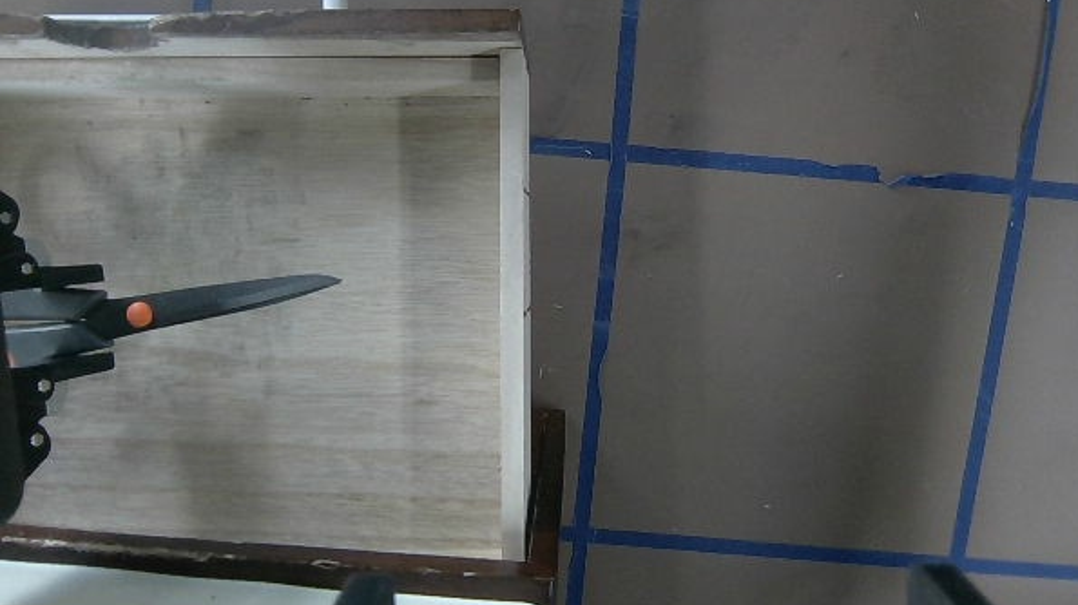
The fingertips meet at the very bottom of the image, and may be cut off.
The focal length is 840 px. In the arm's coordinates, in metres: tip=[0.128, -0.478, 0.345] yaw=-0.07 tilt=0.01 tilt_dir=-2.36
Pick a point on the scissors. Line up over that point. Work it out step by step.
Scissors: pixel (58, 326)
Spot straight below the gripper: (611, 315)
Offset right in the picture ≈ -0.211 m
Offset up in the picture ≈ 0.027 m
Picture right, in the arm's axes = (cos(yaw), sin(yaw)) = (cos(-0.07), sin(-0.07)) = (0.998, -0.070)
Picture up, in the arm's axes = (-sin(yaw), cos(yaw)) = (0.070, 0.998)
Move = offset right * picture right + offset up * picture up = -0.211 * (0.998, -0.070) + 0.027 * (0.070, 0.998) = (-0.209, 0.042) m
New position = tip + move = (0.128, -0.478) + (-0.209, 0.042) = (-0.081, -0.436) m
Distance to move = sqrt((-0.209)^2 + 0.042^2) = 0.213 m
Lined up to begin with (within 0.02 m)? 0.213 >= 0.02, so no
